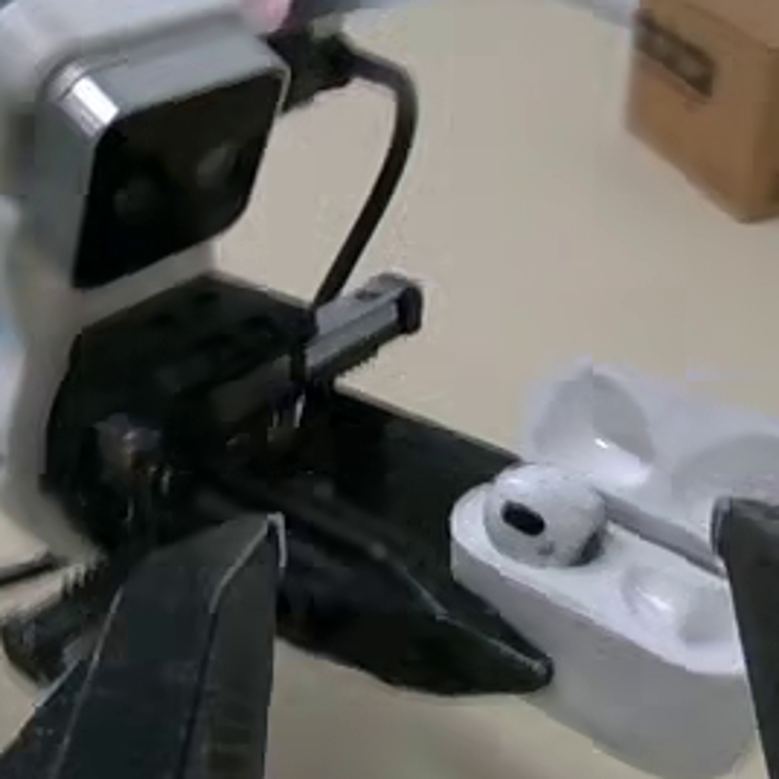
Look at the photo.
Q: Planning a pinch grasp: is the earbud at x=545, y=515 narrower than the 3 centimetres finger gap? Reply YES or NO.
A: YES
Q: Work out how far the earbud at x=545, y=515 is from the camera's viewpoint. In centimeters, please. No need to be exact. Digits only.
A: 16
